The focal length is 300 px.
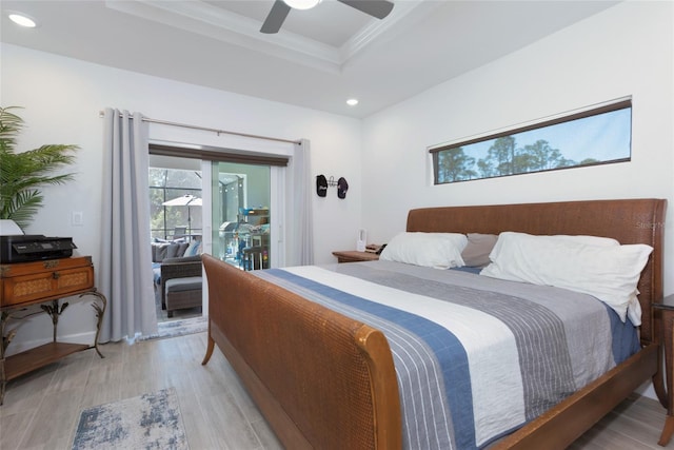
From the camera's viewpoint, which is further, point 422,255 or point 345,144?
point 345,144

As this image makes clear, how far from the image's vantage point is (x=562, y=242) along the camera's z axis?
76.8 inches

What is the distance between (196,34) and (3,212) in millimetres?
2045

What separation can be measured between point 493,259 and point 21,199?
3.79 meters

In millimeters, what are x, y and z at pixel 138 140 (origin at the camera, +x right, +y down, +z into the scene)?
(-1888, -801, 2900)

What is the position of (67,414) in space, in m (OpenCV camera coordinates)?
(-1.60, 1.13, 1.81)

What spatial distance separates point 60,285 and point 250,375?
5.85ft

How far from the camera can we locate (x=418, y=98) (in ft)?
11.7

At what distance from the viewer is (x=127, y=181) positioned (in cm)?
282

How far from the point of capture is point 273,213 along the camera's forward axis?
4.05 m

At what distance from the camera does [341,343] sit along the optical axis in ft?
2.70

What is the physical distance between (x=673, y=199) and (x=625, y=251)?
1.80 feet

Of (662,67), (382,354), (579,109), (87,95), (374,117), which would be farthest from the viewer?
(374,117)

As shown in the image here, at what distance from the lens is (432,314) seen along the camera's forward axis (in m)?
1.27

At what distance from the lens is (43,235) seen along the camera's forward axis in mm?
2506

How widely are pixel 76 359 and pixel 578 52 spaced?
182 inches

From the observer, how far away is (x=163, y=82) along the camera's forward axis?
3.14m

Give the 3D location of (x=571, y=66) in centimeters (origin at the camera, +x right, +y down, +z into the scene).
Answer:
(177, -119, 230)

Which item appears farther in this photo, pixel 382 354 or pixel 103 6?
pixel 103 6

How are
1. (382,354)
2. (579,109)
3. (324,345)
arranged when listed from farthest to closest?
1. (579,109)
2. (324,345)
3. (382,354)

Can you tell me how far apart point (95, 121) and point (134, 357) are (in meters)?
2.16

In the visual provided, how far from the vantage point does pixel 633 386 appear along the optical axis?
1666 mm
